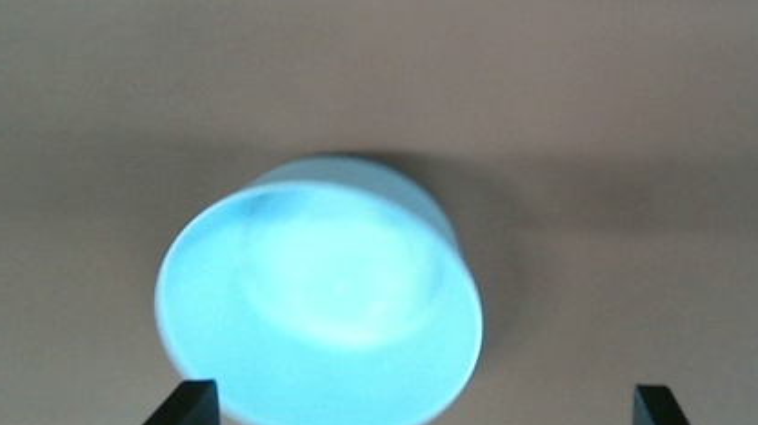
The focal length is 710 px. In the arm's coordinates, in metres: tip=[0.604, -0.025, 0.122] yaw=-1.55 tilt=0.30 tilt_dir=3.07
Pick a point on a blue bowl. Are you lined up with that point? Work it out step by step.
Blue bowl: at (320, 296)
Where the gripper would land: (456, 169)
Offset right in the image ~ -0.060 m
Offset up in the image ~ -0.062 m
Image right, in the arm's axes = (cos(yaw), sin(yaw)) = (cos(-1.55), sin(-1.55)) = (0.021, -1.000)
Image up, in the arm's axes = (-sin(yaw), cos(yaw)) = (1.000, 0.021)
Move = offset right * image right + offset up * image up = -0.060 * (0.021, -1.000) + (-0.062) * (1.000, 0.021) = (-0.063, 0.059) m
Goal = tip + move = (0.604, -0.025) + (-0.063, 0.059) = (0.541, 0.034) m
Length of the move = sqrt((-0.063)**2 + 0.059**2) = 0.086 m
Lined up (within 0.02 m)? 0.086 >= 0.02, so no
